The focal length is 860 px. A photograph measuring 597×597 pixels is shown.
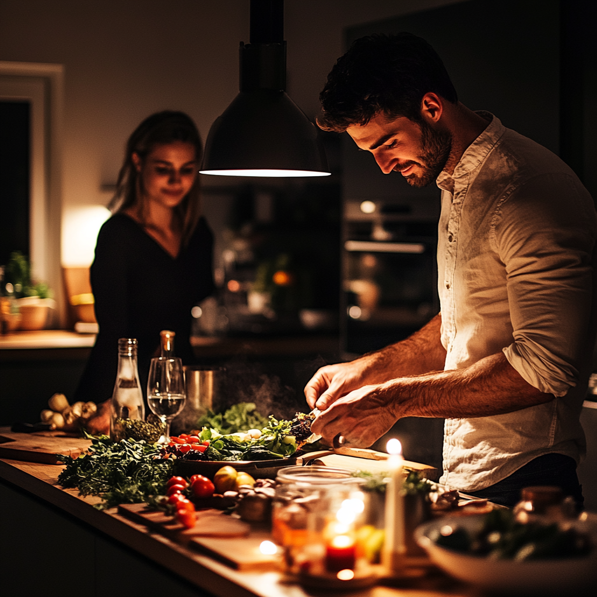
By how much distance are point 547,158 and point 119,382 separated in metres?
1.11

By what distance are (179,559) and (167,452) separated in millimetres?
504

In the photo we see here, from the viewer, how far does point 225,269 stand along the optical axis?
550cm

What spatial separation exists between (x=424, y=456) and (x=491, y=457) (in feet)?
5.40

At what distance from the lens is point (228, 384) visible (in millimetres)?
2438

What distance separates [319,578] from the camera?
1.15 meters

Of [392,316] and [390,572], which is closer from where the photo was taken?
[390,572]

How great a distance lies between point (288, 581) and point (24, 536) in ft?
3.26

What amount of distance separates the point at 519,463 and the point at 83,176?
330 cm

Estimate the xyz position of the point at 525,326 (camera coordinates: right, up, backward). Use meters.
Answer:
(0.44, -0.05, -1.66)

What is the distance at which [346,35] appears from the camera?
13.1 ft

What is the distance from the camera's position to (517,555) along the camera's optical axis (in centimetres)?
110

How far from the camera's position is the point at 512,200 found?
5.86 feet

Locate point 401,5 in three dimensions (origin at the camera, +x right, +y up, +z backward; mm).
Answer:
(582, 1649, -4863)

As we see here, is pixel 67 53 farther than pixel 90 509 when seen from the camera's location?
Yes

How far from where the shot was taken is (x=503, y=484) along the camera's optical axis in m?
1.85

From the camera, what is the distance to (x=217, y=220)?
5.71 metres

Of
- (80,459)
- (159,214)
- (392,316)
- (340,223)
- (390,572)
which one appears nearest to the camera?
(390,572)

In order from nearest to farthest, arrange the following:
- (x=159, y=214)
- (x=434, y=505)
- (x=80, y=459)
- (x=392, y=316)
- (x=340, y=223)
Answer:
1. (x=434, y=505)
2. (x=80, y=459)
3. (x=159, y=214)
4. (x=392, y=316)
5. (x=340, y=223)

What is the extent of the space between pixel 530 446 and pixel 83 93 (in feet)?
11.3

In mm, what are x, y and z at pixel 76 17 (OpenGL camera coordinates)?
(-1151, 1457, -4484)

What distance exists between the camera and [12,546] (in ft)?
6.66

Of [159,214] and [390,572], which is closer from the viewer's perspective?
[390,572]
